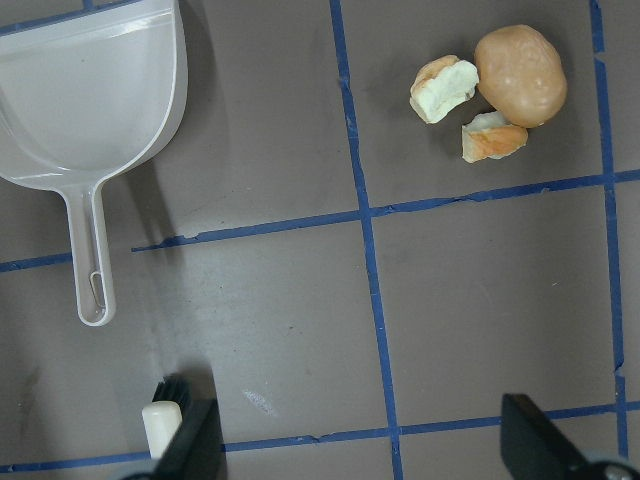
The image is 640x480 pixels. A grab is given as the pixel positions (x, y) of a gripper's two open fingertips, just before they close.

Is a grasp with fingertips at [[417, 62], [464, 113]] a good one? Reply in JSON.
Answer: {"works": true}

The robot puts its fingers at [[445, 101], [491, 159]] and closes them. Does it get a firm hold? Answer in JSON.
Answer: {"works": false, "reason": "finger_hits_object"}

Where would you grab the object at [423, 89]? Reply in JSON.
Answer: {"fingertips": [[413, 61], [463, 117]]}

